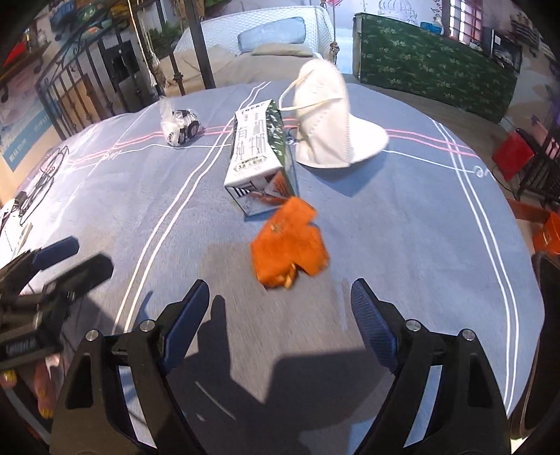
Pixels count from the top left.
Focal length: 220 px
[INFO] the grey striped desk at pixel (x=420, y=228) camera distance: 15.5 cm
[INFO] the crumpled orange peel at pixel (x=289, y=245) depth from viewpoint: 13.6 cm
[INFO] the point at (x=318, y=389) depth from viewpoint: 9.6 cm
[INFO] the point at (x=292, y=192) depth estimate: 16.4 cm
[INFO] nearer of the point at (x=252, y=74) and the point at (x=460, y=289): The point at (x=460, y=289)
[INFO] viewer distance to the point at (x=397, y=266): 13.8 cm
